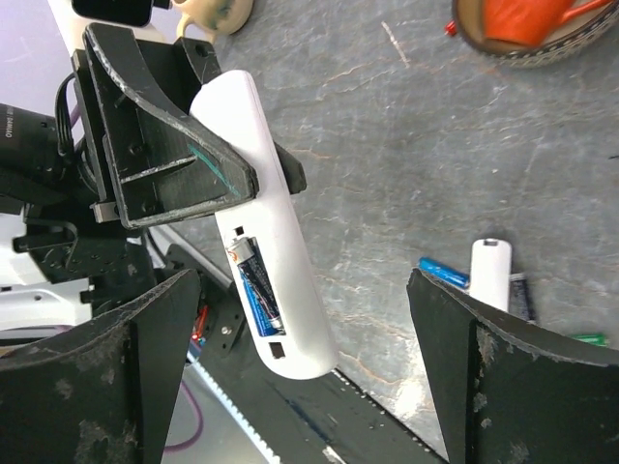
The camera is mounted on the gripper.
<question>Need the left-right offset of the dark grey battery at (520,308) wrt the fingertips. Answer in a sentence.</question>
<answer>For the fingers to line up with the dark grey battery at (520,308), the hand should shift 0.154 meters right.</answer>
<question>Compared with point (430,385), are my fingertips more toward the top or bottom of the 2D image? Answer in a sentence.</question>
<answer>The fingertips are nearer the top of the 2D image than point (430,385).</answer>
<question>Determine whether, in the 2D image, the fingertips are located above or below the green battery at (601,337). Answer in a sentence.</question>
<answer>In the 2D image, the fingertips are above the green battery at (601,337).</answer>
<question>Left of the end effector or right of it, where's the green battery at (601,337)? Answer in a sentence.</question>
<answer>The green battery at (601,337) lies to the gripper's right.</answer>
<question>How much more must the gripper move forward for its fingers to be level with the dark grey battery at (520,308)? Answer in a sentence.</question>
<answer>The approach-axis offset between the TCP and the dark grey battery at (520,308) is 0.044 meters.</answer>
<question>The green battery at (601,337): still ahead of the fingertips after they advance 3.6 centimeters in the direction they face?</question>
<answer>No.</answer>
